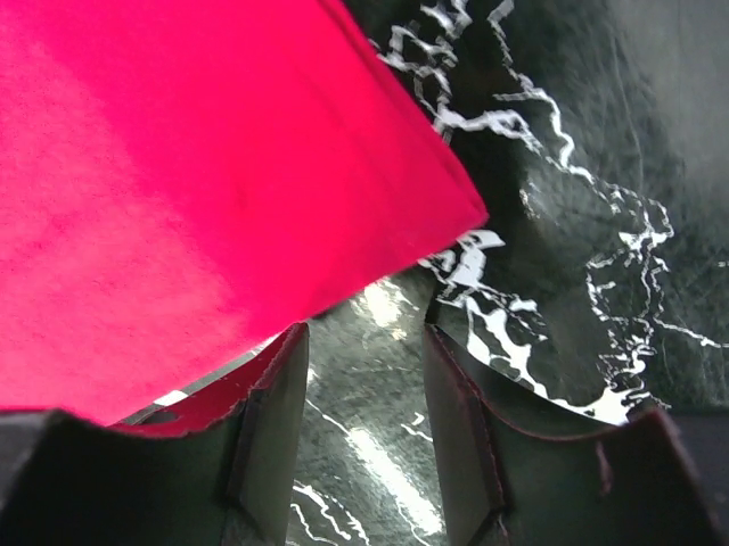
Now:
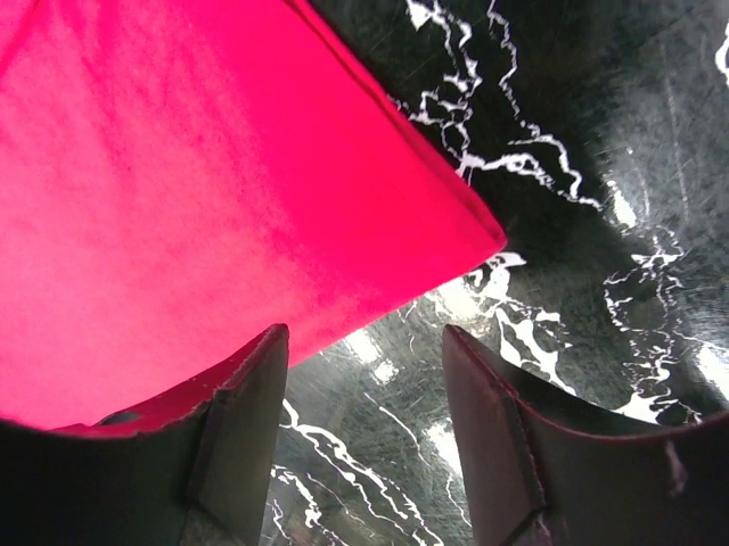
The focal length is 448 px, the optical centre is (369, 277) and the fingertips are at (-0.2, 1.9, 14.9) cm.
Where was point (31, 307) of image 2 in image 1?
out of view
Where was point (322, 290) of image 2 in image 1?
[260, 274]
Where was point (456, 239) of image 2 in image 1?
[431, 208]
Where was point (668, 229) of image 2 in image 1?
[661, 205]
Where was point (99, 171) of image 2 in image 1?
out of view
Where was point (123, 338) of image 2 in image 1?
out of view
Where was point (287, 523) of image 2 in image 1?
out of view
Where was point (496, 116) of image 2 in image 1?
[482, 64]
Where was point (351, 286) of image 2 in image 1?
[297, 268]
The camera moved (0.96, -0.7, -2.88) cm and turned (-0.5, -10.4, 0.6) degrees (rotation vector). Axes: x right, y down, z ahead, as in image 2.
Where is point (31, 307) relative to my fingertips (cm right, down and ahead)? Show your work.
Same point in image 1: out of view, so can't triangulate
Estimated depth ≈ 25.3 cm
Right of the camera ≈ -19.4 cm
Down from the camera ≈ 1.7 cm
From the fingertips = (right, down, depth) − fingertips = (-19.4, 1.7, 25.3) − (-0.2, 1.9, 14.9) = (-19.2, -0.2, 10.4) cm
Would the fingertips close on that exact spot? no
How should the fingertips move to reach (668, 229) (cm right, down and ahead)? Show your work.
Same point in image 1: (661, 205)
Lens distortion: small
Without the rotation = (661, 205) rotated by (0.5, 10.4, -0.6) degrees = (794, 185)
Disparity in x = 794 − 668 = 126 px
Pixels from centre = 794 − 369 = 425 px
Depth = (focal length × move right − pixels from centre × move ahead) ÷ disparity = (448 × 0.96 − 425 × (-2.88)) ÷ 126 = (430.08 − (-1224)) ÷ 126 = 1654.08 ÷ 126 = 13.1 cm
Right of the camera ≈ 8.9 cm
Down from the camera ≈ -1.4 cm
From the fingertips = (right, down, depth) − fingertips = (8.9, -1.4, 13.1) − (-0.2, 1.9, 14.9) = (9.1, -3.3, -1.8) cm
Would the fingertips close on that exact spot? no
